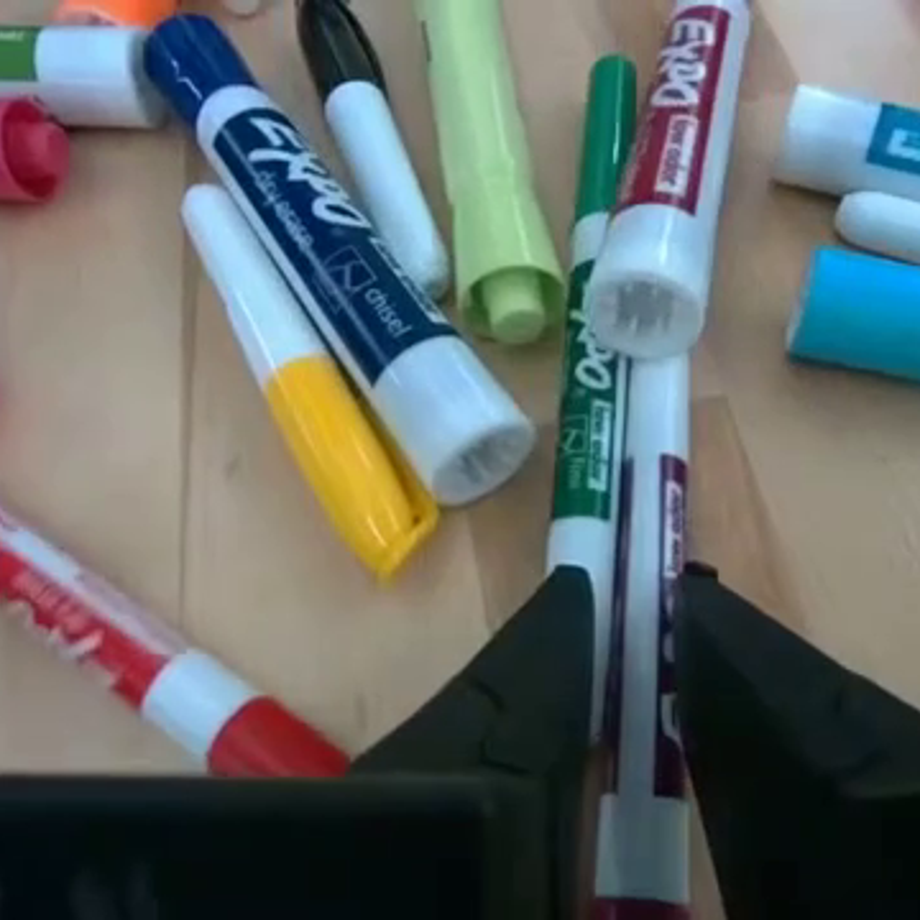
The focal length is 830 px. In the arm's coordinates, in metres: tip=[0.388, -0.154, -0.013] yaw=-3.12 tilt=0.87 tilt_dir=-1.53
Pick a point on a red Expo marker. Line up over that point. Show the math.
Red Expo marker: pixel (670, 154)
Spot straight below the gripper: (636, 612)
Offset right in the picture ≈ 0.005 m
Offset up in the picture ≈ 0.053 m
Picture right, in the arm's axes = (cos(yaw), sin(yaw)) = (cos(-3.12), sin(-3.12)) = (-1.000, -0.022)
Picture up, in the arm's axes = (-sin(yaw), cos(yaw)) = (0.022, -1.000)
Move = offset right * picture right + offset up * picture up = 0.005 * (-1.000, -0.022) + 0.053 * (0.022, -1.000) = (-0.004, -0.053) m
Goal = tip + move = (0.388, -0.154) + (-0.004, -0.053) = (0.384, -0.207) m
Distance to move = sqrt((-0.004)^2 + (-0.053)^2) = 0.053 m
Lined up before the move (within 0.02 m)? 0.053 >= 0.02, so no
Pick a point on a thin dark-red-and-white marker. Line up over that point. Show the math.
Thin dark-red-and-white marker: pixel (637, 486)
Spot straight below the gripper: (636, 612)
Offset right in the picture ≈ -0.001 m
Offset up in the picture ≈ 0.010 m
Picture right, in the arm's axes = (cos(yaw), sin(yaw)) = (cos(-3.12), sin(-3.12)) = (-1.000, -0.022)
Picture up, in the arm's axes = (-sin(yaw), cos(yaw)) = (0.022, -1.000)
Move = offset right * picture right + offset up * picture up = -0.001 * (-1.000, -0.022) + 0.010 * (0.022, -1.000) = (0.001, -0.010) m
Goal = tip + move = (0.388, -0.154) + (0.001, -0.010) = (0.389, -0.164) m
Distance to move = sqrt(0.001^2 + (-0.010)^2) = 0.010 m
Lined up before the move (within 0.02 m)? 0.010 < 0.02, so yes
